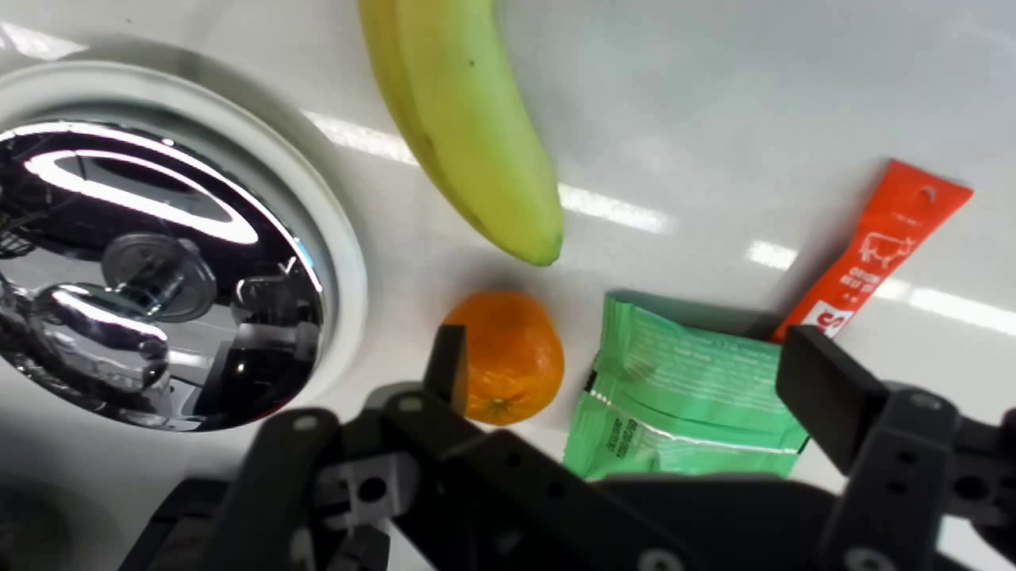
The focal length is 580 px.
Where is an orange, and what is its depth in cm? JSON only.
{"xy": [516, 360], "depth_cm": 20.2}
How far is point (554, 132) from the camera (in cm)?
19.6
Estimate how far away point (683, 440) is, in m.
0.233
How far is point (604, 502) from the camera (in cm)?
7.9
